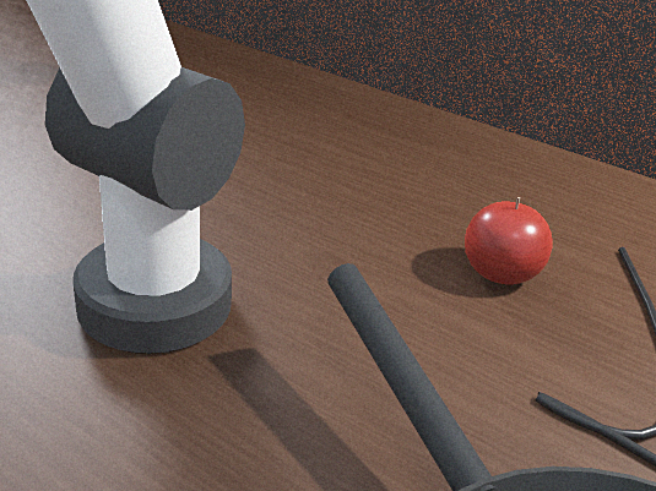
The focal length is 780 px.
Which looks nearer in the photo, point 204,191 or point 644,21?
point 204,191

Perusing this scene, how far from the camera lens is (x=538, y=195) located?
2.553 ft

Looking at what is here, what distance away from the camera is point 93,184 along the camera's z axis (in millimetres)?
724

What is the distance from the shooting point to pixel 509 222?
1.986 feet

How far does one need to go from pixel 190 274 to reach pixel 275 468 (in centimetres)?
15.4

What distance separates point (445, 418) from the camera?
0.432 m

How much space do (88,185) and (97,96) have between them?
0.300 m

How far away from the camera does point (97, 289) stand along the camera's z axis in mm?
532

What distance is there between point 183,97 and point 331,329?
0.695 feet

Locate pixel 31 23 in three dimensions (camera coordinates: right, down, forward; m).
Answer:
(-0.420, -0.314, 1.094)

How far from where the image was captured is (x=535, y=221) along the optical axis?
2.002 feet

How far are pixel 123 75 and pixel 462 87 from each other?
1.866 ft

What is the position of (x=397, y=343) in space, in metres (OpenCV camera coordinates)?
(0.042, 0.059, 0.467)

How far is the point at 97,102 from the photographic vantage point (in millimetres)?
442

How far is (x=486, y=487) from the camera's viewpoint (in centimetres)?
40.4

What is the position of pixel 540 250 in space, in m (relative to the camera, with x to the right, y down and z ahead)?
(0.165, 0.004, 0.605)

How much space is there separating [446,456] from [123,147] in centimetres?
25.4

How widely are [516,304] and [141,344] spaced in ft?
0.957

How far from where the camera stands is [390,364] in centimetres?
45.9
